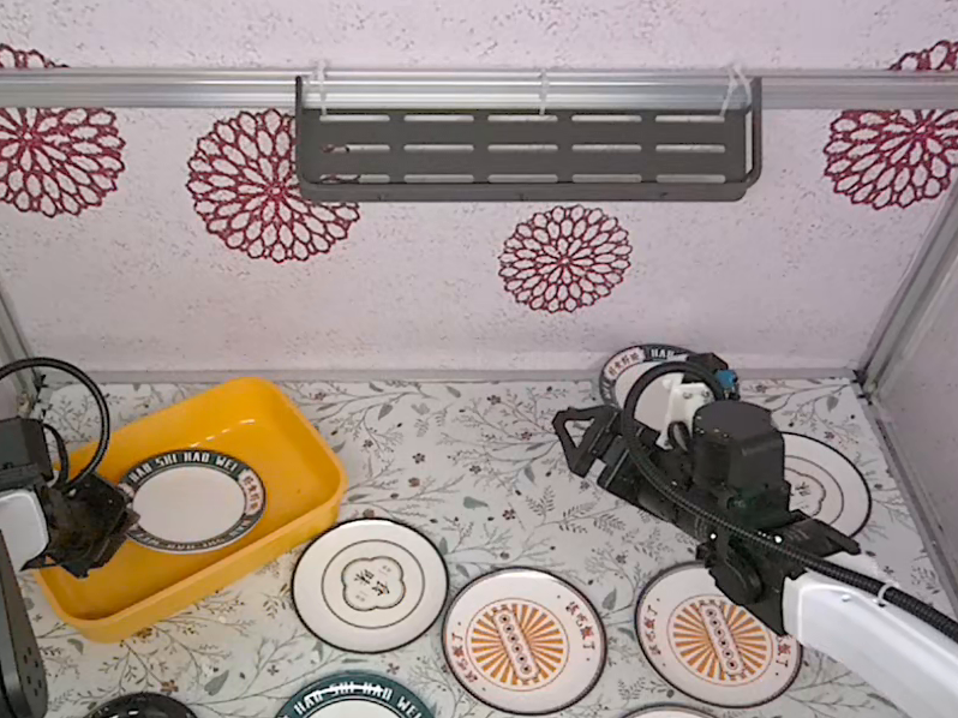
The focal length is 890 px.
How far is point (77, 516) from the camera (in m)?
0.889
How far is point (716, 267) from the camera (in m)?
1.168
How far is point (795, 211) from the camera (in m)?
1.102
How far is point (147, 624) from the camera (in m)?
0.995
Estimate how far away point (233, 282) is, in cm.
117.3
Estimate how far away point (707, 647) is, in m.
0.972
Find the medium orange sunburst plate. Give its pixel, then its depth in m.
(526, 641), 0.977 m
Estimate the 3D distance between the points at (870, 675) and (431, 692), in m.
0.478
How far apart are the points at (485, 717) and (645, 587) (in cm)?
24.1
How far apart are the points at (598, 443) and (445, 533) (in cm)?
34.7
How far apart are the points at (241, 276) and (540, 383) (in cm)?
43.2
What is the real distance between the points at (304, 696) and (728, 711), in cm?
44.1
